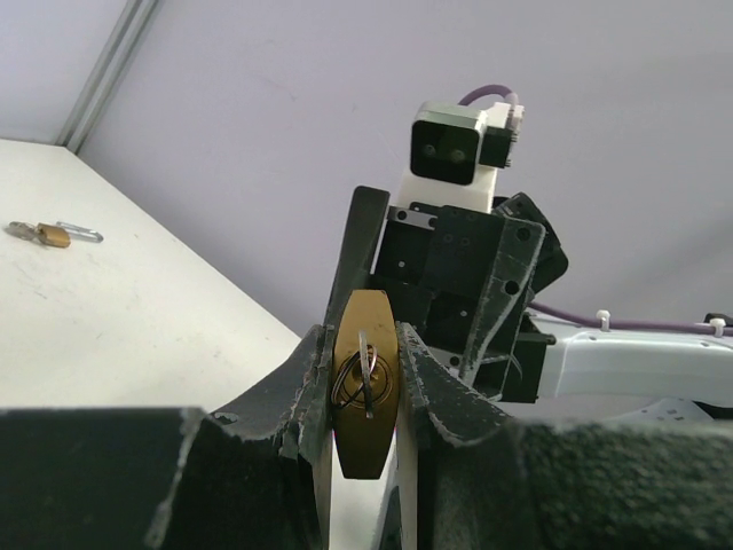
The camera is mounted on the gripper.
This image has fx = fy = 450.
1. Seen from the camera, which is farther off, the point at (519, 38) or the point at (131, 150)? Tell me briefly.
The point at (131, 150) lies farther out.
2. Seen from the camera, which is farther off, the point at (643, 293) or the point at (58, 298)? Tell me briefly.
The point at (643, 293) lies farther out.
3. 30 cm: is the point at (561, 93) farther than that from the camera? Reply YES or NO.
YES
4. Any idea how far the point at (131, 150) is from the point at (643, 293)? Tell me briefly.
Around 84 cm.
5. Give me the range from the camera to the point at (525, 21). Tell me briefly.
Roughly 62 cm from the viewpoint.
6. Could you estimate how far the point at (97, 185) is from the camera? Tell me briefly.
It's 70 cm away.
